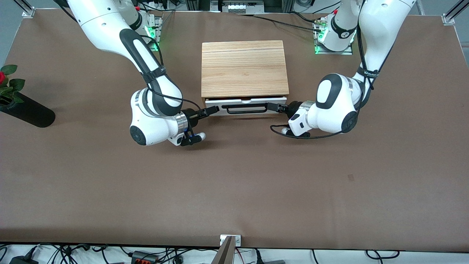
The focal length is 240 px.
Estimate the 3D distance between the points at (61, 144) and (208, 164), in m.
0.688
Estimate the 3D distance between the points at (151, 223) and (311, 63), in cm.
107.1
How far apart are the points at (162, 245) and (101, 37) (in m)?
0.786
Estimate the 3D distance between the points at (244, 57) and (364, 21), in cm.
47.0
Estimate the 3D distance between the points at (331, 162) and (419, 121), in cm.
49.1
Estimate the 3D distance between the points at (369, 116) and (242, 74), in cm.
65.7
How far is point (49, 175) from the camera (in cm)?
105.3
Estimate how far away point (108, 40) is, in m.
0.625
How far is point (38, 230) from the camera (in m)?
0.979
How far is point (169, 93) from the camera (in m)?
0.677
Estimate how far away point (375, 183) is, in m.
1.040
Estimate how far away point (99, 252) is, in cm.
93.9
